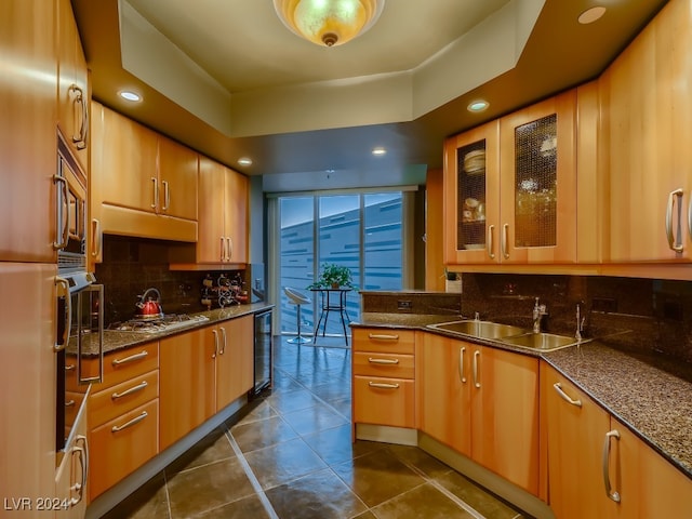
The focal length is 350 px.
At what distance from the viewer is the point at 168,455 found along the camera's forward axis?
228 cm

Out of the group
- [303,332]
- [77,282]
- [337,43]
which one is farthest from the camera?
[303,332]

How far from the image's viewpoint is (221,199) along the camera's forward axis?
10.6 feet

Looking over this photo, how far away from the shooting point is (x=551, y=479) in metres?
1.61

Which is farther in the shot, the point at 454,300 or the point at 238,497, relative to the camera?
the point at 454,300

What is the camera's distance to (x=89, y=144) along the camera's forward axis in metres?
1.73

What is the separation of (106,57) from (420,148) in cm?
216

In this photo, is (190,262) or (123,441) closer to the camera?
(123,441)

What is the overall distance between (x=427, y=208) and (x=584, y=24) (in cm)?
229

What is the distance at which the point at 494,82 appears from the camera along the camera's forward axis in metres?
1.81

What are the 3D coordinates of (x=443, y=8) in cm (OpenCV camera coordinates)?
(49, -125, 172)

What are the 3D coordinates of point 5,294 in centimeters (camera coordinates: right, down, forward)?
(-58, 6, 59)

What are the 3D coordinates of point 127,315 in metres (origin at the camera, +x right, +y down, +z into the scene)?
(-1.64, 0.42, 2.58)

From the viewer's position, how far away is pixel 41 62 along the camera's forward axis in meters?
0.78

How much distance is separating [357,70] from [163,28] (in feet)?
3.71

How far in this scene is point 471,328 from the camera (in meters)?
2.60

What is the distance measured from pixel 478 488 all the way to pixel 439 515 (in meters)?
0.36

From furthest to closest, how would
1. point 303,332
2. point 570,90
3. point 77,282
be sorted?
point 303,332 > point 570,90 > point 77,282

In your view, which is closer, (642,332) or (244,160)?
(642,332)

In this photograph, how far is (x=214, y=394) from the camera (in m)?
2.66

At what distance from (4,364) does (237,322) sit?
8.12 feet

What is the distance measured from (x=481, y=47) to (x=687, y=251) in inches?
54.0

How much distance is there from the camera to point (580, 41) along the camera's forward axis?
1.47 meters
